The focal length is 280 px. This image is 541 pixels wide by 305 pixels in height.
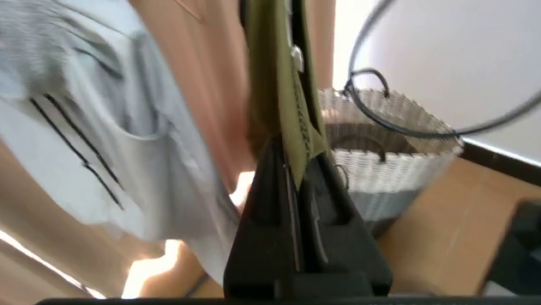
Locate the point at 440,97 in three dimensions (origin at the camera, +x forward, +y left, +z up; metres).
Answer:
(1.220, -0.747, 0.242)

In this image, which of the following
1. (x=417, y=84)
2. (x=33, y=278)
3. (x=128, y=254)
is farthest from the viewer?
(x=417, y=84)

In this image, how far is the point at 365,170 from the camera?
2.281 ft

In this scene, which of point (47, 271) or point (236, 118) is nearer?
point (47, 271)

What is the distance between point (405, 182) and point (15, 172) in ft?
2.961

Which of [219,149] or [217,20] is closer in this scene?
[217,20]

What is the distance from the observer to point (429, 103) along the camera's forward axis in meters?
1.262

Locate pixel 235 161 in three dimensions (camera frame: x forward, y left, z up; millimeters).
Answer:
(1064, 134, -36)

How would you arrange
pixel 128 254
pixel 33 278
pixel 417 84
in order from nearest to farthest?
1. pixel 33 278
2. pixel 128 254
3. pixel 417 84

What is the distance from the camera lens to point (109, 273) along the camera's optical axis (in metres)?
0.879

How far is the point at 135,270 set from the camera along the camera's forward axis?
975 millimetres

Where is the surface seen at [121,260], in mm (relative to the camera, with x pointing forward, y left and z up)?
(905, 490, -355)

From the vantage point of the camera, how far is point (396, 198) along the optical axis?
2.500 ft

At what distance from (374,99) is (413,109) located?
124 millimetres

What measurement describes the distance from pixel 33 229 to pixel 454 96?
150.4 cm

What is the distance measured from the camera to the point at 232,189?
113.1 cm

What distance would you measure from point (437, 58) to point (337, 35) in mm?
444

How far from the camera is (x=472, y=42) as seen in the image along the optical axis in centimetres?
102.1

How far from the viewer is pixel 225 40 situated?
806 millimetres

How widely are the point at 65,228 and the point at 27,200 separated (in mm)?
128

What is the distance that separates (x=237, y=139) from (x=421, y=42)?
2.776 feet

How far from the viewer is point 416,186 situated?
2.396 feet
